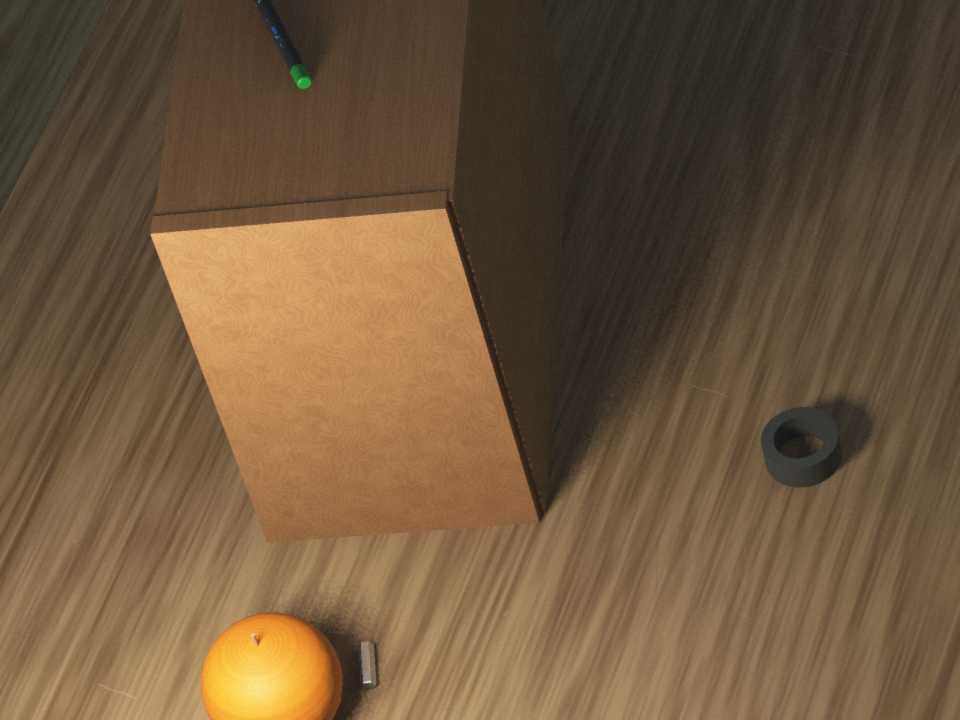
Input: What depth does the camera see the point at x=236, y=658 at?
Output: 2.57 m
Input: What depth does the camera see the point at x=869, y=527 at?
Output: 2.64 m
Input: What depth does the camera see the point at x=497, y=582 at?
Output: 2.67 m
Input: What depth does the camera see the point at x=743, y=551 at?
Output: 2.65 m
